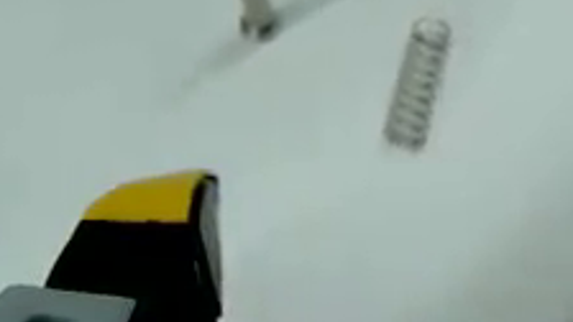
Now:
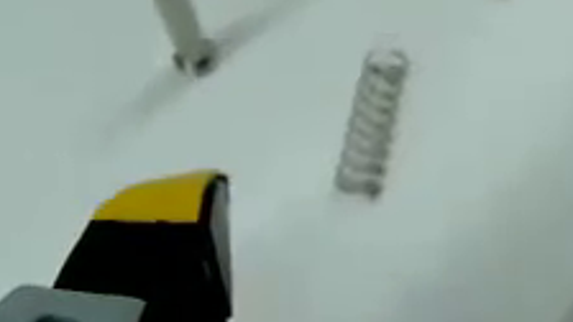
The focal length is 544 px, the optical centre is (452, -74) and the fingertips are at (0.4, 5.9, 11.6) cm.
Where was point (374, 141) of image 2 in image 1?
[420, 100]
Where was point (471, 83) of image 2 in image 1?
[505, 55]
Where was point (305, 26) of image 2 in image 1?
[359, 0]
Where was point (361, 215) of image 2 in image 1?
[406, 166]
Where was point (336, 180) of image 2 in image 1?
[384, 132]
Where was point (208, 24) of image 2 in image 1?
out of view
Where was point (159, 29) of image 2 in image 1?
out of view
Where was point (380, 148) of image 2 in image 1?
[424, 107]
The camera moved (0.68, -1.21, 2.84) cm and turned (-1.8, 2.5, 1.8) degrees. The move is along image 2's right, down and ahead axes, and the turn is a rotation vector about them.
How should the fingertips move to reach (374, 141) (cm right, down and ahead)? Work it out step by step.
In image 1: (420, 100)
Lens distortion: too large to triangulate
Estimated depth ≈ 17.5 cm
Right of the camera ≈ -2.7 cm
Down from the camera ≈ 7.4 cm
Offset = (right, down, depth) − fingertips = (-2.7, 7.4, 17.5) − (0.4, 5.9, 11.6) = (-3.1, 1.5, 5.9) cm
Is that point where the fingertips would close? no
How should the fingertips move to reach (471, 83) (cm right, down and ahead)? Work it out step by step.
In image 1: (505, 55)
Lens distortion: small
Without the rotation = (505, 55) rotated by (1.8, -2.5, -1.8) degrees = (485, 35)
Shift in y = 35 − 83 = -48 px
Pixels from centre = 35 − (-74) = 109 px
Depth = (focal length × move down − pixels from centre × move ahead) / shift = (544 × (-1.21) − 109 × 2.84) / (-48) = (-658.24 − 309.56) / (-48) = -967.8 / (-48) = 20.2 cm
Right of the camera ≈ 0.8 cm
Down from the camera ≈ 6.0 cm
Offset = (right, down, depth) − fingertips = (0.8, 6.0, 20.2) − (0.4, 5.9, 11.6) = (0.4, 0.1, 8.6) cm
Is that point where the fingertips would close? no
